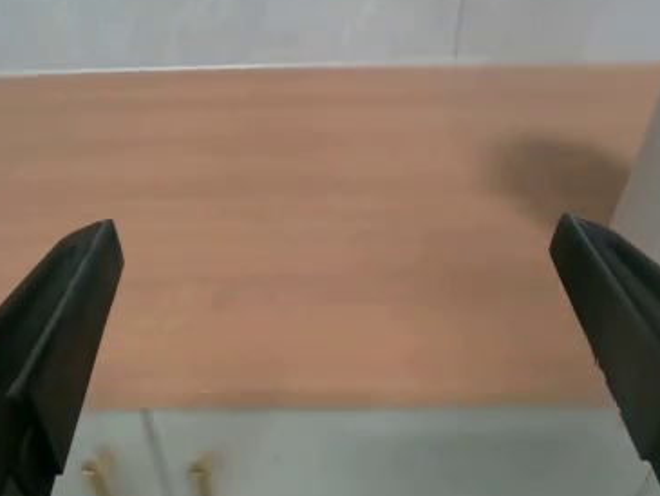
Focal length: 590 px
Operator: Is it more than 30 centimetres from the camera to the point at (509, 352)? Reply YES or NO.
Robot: YES
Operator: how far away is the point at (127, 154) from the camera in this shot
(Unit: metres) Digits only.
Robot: 0.633
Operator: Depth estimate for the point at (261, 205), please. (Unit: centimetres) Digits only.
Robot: 55.6
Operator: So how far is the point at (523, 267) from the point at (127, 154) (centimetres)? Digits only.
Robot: 42.3
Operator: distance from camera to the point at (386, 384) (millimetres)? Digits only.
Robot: 387
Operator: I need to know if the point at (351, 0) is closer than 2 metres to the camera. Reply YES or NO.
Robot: YES
